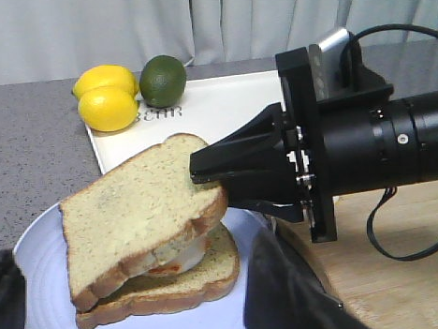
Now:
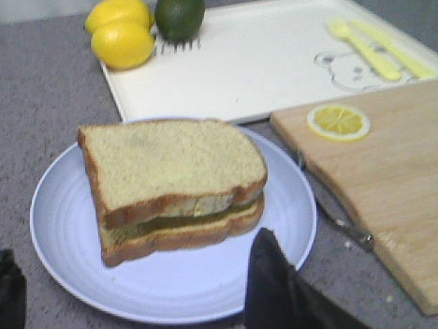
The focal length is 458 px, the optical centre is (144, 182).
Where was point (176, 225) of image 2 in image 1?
[152, 286]
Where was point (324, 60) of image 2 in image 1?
hidden
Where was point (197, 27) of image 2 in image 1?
[178, 96]
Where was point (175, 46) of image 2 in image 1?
[157, 113]
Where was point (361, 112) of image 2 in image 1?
hidden
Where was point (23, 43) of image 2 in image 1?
[12, 105]
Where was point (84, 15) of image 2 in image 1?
[73, 80]
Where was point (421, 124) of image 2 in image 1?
hidden
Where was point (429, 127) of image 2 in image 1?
[396, 198]
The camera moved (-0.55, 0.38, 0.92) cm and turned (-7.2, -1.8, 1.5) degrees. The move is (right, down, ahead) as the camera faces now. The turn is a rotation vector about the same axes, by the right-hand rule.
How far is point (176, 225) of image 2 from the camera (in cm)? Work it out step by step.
In image 1: (152, 286)
Lens distortion: small
Corrected for the turn = (152, 286) rotated by (7.2, 1.8, -1.5) degrees = (168, 227)
Parallax in x = 168 − 176 = -8 px, too small to triangulate
Depth ≈ 35.4 cm
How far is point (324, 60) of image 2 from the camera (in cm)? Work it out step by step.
In image 1: hidden, so can't triangulate
Depth ≈ 56.2 cm
